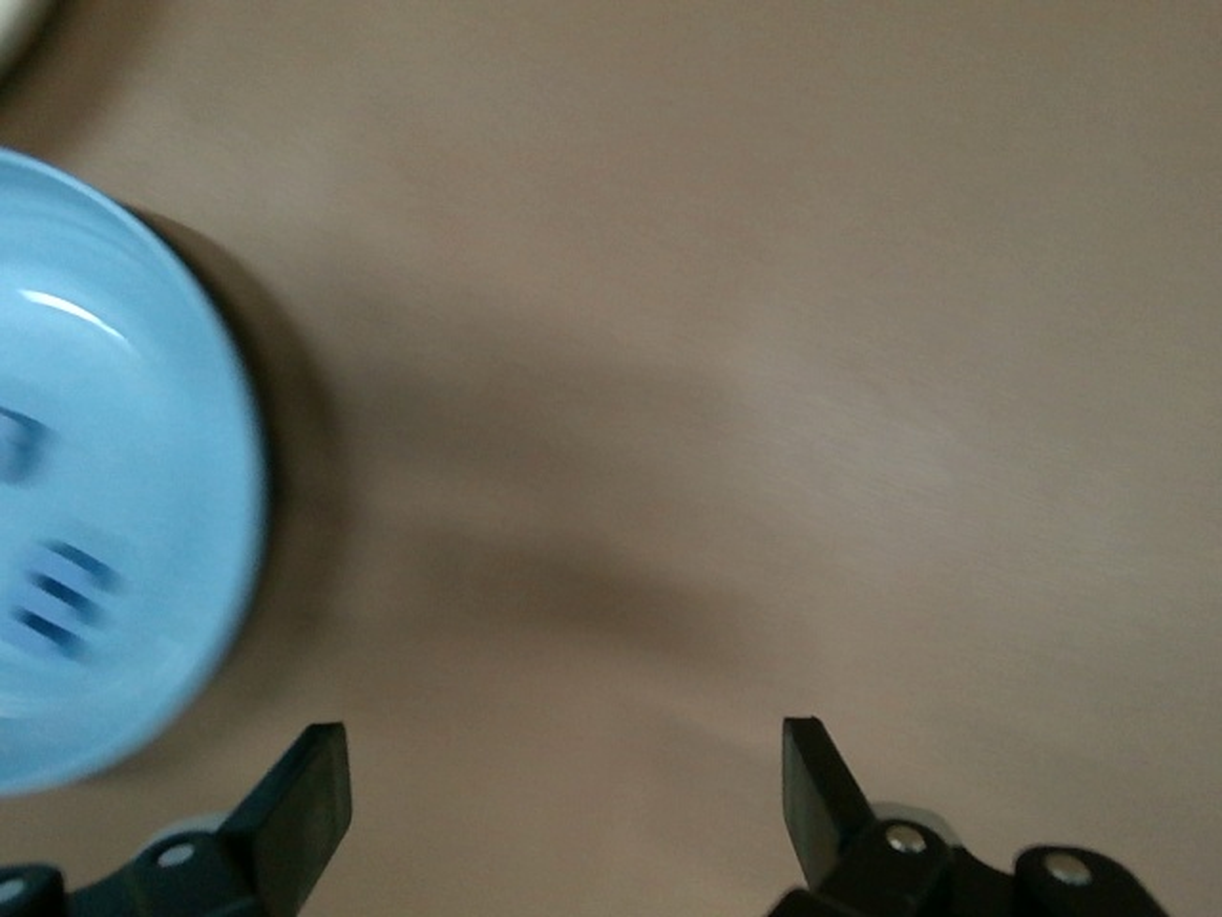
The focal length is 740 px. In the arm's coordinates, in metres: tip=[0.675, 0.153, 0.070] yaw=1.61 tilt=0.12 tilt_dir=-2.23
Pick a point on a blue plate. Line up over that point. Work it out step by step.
Blue plate: at (134, 469)
Where the gripper would land: (599, 637)
Error right in the picture ≈ -0.153 m
Error up in the picture ≈ 0.056 m
Picture right, in the arm's axes = (cos(yaw), sin(yaw)) = (cos(1.61), sin(1.61)) = (-0.039, 0.999)
Picture up, in the arm's axes = (-sin(yaw), cos(yaw)) = (-0.999, -0.039)
Move = error right · picture right + error up · picture up = -0.153 · (-0.039, 0.999) + 0.056 · (-0.999, -0.039) = (-0.050, -0.155) m
New position = tip + move = (0.675, 0.153) + (-0.050, -0.155) = (0.625, -0.002) m
Length of the move = √((-0.050)² + (-0.155)²) = 0.163 m
Already lined up (within 0.02 m)? 0.163 ≥ 0.02, so no
